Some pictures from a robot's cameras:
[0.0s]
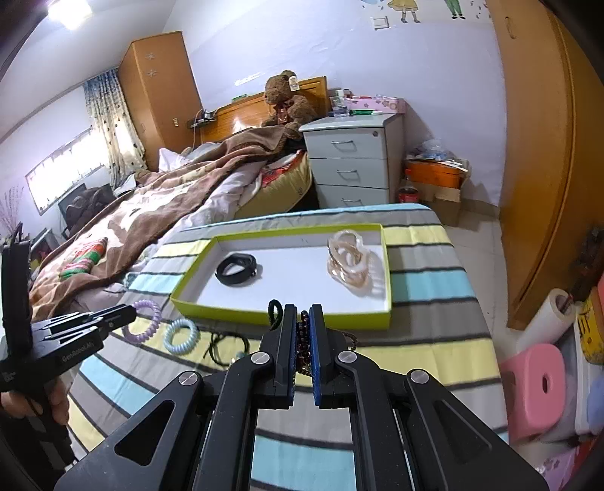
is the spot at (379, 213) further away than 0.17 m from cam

Yes.

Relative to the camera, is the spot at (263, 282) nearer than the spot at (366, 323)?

No.

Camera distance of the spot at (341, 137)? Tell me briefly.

0.895 m.

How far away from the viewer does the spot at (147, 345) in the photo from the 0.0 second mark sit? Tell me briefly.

It's 0.258 m away.

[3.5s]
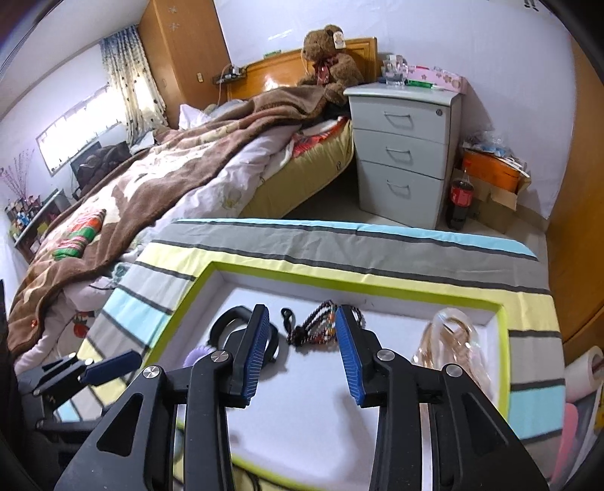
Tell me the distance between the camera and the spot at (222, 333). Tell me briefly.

Close to 0.197 m.

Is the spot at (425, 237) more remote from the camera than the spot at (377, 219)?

No.

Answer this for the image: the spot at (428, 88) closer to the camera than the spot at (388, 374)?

No.

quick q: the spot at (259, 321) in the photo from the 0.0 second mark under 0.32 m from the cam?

Yes.

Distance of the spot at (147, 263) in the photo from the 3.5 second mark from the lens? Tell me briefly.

I'd estimate 0.304 m.

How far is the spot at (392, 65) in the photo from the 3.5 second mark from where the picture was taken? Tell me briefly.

The depth is 0.732 m.

